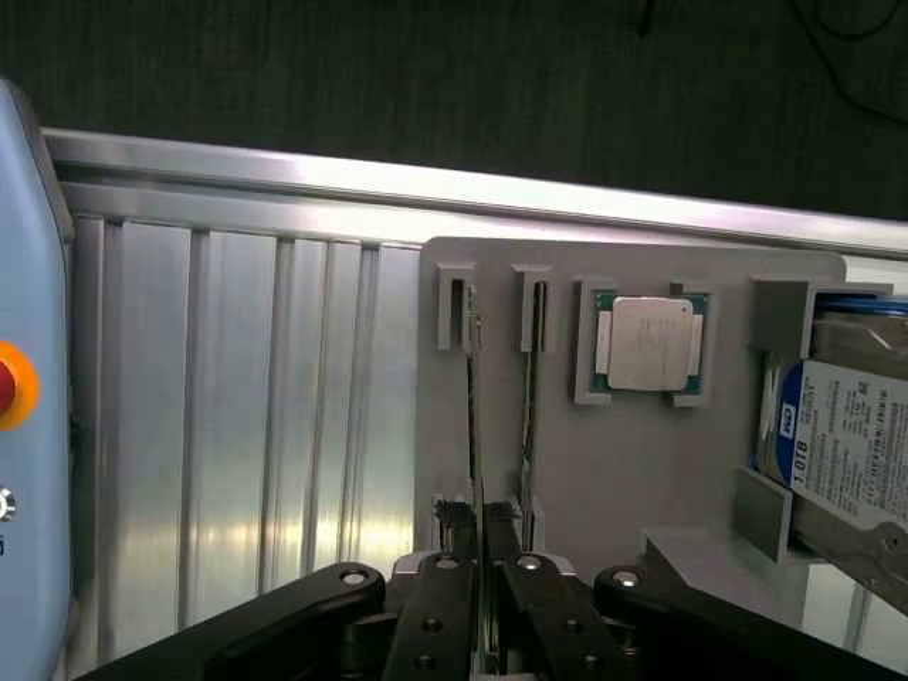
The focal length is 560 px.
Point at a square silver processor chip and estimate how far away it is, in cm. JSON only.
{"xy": [651, 345], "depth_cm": 25.5}
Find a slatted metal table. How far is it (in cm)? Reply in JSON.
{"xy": [256, 424], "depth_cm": 27.1}
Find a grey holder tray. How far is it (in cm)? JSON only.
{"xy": [640, 467], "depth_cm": 27.5}
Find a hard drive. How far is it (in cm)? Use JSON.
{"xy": [851, 453], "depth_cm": 21.2}
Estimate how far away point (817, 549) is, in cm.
22.7
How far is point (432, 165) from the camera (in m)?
1.07
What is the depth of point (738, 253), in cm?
26.8
